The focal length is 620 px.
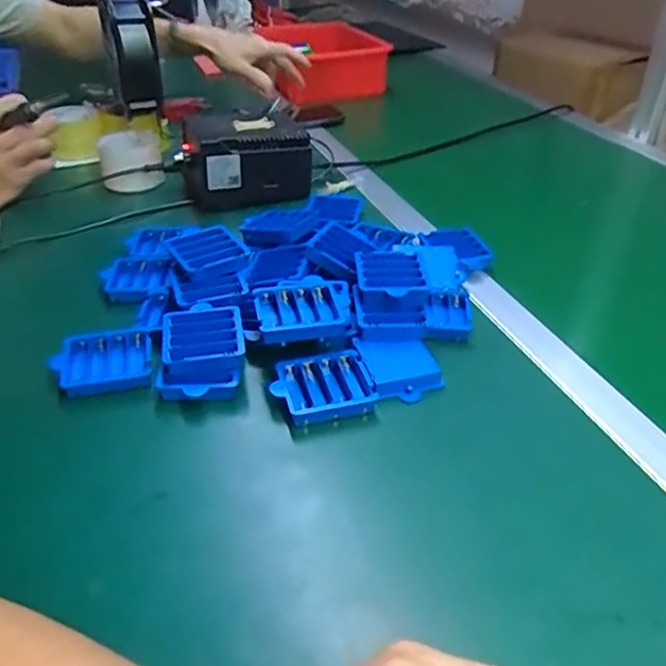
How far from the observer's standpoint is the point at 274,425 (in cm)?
47.6

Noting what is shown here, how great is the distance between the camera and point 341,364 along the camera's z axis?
0.508 metres

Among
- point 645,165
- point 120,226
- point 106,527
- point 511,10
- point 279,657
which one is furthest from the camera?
point 511,10

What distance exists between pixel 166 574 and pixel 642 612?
0.275 meters

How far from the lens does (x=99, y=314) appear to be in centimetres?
56.1

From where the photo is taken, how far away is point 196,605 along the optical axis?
0.352 m

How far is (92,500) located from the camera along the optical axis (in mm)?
409

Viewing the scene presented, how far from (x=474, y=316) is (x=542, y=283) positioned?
0.609 m

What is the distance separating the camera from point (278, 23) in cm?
119.2

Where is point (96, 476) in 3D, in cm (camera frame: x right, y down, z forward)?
(-16.1, 9.8, 42.4)

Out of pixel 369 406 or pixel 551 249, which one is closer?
pixel 369 406

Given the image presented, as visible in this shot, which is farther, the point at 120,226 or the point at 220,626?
the point at 120,226

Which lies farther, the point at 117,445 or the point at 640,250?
the point at 640,250

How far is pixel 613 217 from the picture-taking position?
3.322 ft

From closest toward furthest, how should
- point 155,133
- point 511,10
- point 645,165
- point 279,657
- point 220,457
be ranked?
point 279,657, point 220,457, point 155,133, point 645,165, point 511,10

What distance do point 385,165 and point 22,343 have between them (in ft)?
1.862

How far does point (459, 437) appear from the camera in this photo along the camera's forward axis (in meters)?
0.472

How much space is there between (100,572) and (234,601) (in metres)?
0.083

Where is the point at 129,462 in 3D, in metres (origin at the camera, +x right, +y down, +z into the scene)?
(-0.142, 0.090, 0.430)

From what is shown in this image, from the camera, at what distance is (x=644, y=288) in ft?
3.466

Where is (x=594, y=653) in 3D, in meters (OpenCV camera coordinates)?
(0.140, 0.171, 0.331)

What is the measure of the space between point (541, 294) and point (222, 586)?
89.7 centimetres

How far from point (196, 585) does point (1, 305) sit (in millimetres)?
366
